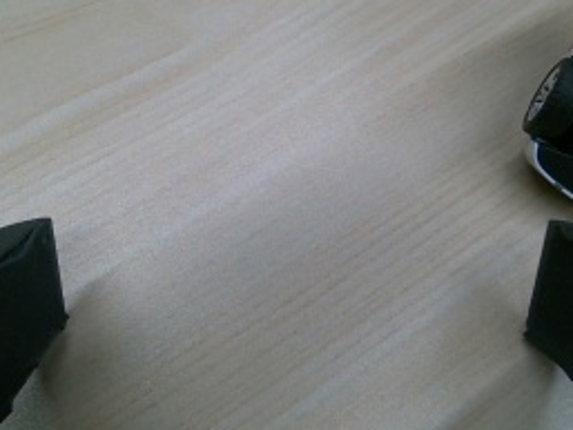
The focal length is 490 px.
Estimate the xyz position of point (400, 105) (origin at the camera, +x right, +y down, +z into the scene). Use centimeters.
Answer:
(2.8, -2.7, 12.3)

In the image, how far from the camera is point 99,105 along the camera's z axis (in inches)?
4.65

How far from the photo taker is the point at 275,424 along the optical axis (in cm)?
9.0

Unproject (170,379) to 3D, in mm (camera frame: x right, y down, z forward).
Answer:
(-23, 32, 92)

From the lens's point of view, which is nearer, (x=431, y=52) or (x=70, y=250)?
(x=70, y=250)

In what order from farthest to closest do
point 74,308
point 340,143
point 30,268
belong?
point 340,143, point 74,308, point 30,268

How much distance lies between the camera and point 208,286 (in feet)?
0.329

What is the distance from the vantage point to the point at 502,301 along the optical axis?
0.338ft

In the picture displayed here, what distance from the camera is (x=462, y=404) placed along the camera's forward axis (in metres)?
0.094

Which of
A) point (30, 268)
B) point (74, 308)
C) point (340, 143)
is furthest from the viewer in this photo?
point (340, 143)

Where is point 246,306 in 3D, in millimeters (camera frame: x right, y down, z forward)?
(-8, 19, 99)

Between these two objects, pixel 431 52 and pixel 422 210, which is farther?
pixel 431 52

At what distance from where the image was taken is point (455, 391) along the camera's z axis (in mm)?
95

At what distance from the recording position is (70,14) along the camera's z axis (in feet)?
0.430

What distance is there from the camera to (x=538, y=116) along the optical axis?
0.103 m

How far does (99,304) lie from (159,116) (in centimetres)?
4.8

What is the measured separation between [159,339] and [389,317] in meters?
0.047

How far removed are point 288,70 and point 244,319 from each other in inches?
2.60

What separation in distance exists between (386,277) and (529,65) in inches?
2.87

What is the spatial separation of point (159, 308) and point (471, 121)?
8.7 centimetres

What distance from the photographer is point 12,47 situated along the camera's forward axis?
0.125 m

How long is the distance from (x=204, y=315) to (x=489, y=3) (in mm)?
118

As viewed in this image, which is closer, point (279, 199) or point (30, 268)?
point (30, 268)
